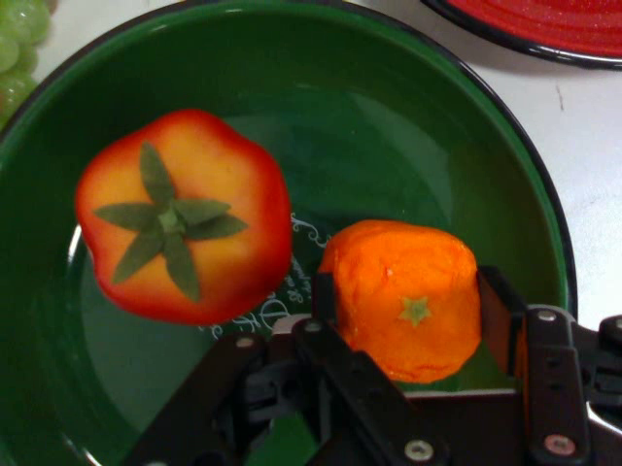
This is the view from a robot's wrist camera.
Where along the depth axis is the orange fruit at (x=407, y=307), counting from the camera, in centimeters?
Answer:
18.4
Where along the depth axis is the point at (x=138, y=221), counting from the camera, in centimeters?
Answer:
18.1
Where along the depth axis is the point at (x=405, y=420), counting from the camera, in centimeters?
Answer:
9.9
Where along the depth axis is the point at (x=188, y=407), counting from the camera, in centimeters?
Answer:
11.3
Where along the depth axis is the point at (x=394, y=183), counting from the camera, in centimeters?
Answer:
23.8
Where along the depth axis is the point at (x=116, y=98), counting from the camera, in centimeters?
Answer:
22.8
